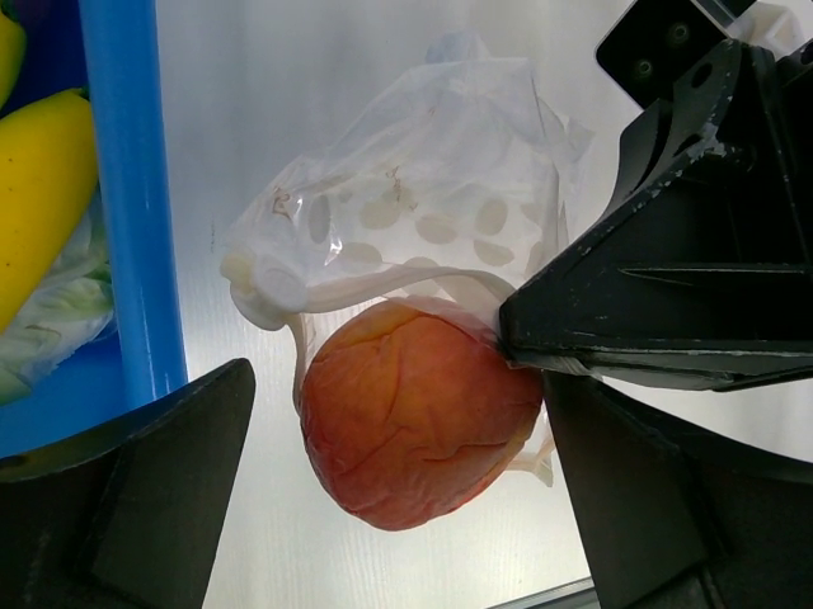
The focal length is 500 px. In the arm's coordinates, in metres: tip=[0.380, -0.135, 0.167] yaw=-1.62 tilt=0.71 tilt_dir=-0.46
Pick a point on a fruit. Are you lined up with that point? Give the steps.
Fruit: at (416, 411)
Where the gripper would land if it went straight down: (402, 373)
Offset right in the picture ≈ -0.005 m (measured in the arm's xy plane; from this camera angle, the point appears right of the landing spot)
Offset up in the picture ≈ 0.000 m
Picture right, in the arm's axes = (cos(yaw), sin(yaw)) = (cos(-1.62), sin(-1.62)) = (-0.049, -0.999)
Picture up, in the arm's axes = (-sin(yaw), cos(yaw)) = (0.999, -0.049)
Move = offset right · picture right + offset up · picture up = -0.005 · (-0.049, -0.999) + 0.000 · (0.999, -0.049) = (0.000, 0.005) m
New position = tip + move = (0.380, -0.135) + (0.000, 0.005) = (0.380, -0.130) m
Length of the move = √(0.000² + 0.005²) = 0.005 m
Lined up (within 0.02 m)? 0.005 < 0.02, so yes
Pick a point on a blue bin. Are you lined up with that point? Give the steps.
Blue bin: at (97, 43)
Where the gripper would land if it went straight down: (402, 373)
Offset right in the picture ≈ -0.078 m
Offset up in the picture ≈ 0.091 m
Picture right, in the arm's axes = (cos(yaw), sin(yaw)) = (cos(-1.62), sin(-1.62)) = (-0.049, -0.999)
Picture up, in the arm's axes = (-sin(yaw), cos(yaw)) = (0.999, -0.049)
Move = offset right · picture right + offset up · picture up = -0.078 · (-0.049, -0.999) + 0.091 · (0.999, -0.049) = (0.095, 0.073) m
New position = tip + move = (0.380, -0.135) + (0.095, 0.073) = (0.475, -0.062) m
Length of the move = √(0.095² + 0.073²) = 0.120 m
Lined up (within 0.02 m)? 0.120 ≥ 0.02, so no
